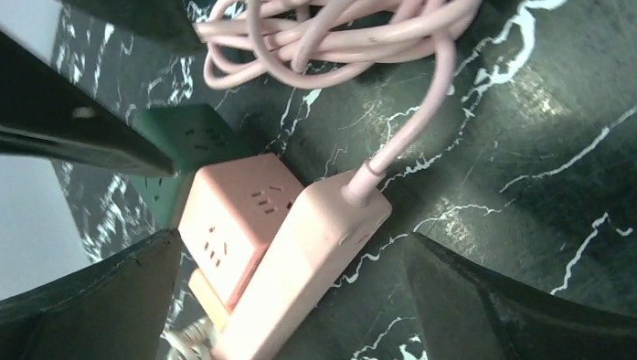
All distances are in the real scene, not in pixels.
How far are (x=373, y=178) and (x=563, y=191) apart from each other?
0.074 m

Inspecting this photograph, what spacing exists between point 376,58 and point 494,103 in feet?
0.175

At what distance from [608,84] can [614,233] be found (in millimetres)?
55

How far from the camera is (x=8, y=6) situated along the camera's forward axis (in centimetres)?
48.9

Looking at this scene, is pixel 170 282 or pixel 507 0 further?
pixel 507 0

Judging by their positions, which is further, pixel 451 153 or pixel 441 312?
pixel 451 153

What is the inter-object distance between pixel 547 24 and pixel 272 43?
0.388ft

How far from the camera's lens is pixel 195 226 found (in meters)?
0.226

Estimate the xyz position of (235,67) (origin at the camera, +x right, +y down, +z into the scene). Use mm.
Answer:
(-49, -67, 233)

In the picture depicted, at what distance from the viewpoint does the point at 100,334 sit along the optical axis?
8.6 cm

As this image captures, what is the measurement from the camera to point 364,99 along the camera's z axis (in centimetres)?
21.1

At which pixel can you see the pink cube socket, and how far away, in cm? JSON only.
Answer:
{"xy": [246, 211], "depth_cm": 20.4}

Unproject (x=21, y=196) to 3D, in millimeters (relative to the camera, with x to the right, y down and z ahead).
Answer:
(-430, 24, 543)

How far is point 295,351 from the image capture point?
0.918 ft

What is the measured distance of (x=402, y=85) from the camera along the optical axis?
19.6 cm

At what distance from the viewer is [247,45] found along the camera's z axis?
0.225 m

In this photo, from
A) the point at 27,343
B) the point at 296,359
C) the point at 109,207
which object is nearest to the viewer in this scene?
the point at 27,343

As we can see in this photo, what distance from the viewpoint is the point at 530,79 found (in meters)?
0.161
